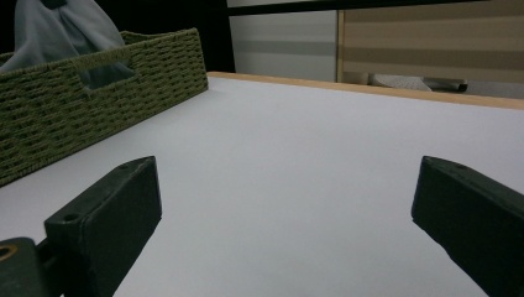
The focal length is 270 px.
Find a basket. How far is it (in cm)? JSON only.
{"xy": [58, 116], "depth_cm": 35.4}
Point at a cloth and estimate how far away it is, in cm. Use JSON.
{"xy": [69, 31], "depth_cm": 37.1}
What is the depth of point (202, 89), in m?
0.542
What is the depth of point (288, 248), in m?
0.205
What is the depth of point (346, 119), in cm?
37.5
